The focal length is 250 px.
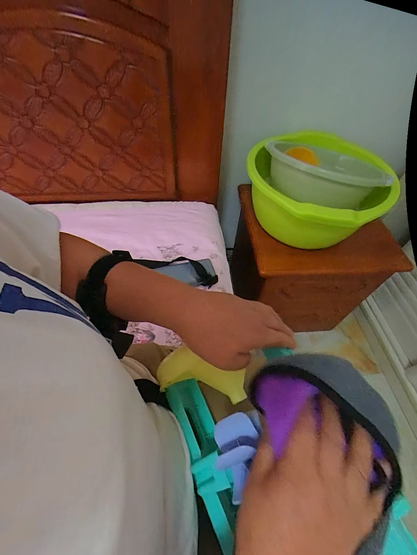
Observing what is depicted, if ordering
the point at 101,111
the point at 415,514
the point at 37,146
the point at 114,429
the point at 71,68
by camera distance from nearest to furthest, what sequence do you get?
the point at 114,429 → the point at 71,68 → the point at 101,111 → the point at 37,146 → the point at 415,514

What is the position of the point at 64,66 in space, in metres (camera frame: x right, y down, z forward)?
(-0.288, -0.424, 0.500)

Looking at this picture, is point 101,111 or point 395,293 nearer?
point 101,111

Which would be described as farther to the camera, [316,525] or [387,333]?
[387,333]

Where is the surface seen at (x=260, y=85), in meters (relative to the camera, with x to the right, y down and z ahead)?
(0.137, -0.507, 0.660)

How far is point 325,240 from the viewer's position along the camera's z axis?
69.5 cm

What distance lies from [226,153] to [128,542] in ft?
3.669

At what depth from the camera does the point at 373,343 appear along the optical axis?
1064 millimetres

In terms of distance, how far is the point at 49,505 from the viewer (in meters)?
0.126

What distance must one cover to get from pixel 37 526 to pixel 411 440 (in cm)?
123.7

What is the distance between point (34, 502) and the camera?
12.2cm

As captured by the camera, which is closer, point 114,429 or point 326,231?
point 114,429

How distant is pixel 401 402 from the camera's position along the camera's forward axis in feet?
3.195

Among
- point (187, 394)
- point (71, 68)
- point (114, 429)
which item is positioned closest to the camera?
point (114, 429)

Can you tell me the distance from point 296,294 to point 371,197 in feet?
1.141

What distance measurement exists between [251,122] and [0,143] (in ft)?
2.428

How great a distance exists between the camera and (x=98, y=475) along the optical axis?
0.498ft

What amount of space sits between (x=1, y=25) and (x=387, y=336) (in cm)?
145.2

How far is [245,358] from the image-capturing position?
0.254 metres

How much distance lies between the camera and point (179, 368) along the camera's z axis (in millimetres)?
326

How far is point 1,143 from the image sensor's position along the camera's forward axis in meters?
0.662

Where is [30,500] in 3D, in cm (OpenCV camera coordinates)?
(-8.7, 10.9, 12.2)

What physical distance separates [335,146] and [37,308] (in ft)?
2.824
